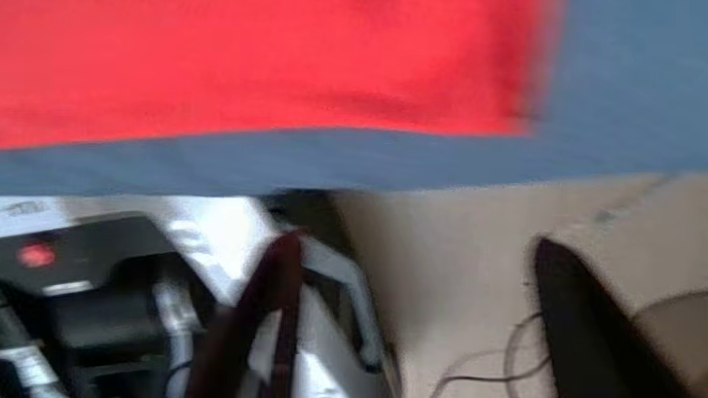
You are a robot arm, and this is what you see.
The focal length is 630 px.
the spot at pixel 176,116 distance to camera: 7.1 in.
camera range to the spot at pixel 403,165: 8.1 in.
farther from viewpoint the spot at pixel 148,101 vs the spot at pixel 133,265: The spot at pixel 133,265.
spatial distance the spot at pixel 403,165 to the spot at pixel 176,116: 2.8 in.
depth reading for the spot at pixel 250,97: 6.9 in.
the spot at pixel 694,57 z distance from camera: 6.3 in.
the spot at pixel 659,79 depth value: 6.5 in.
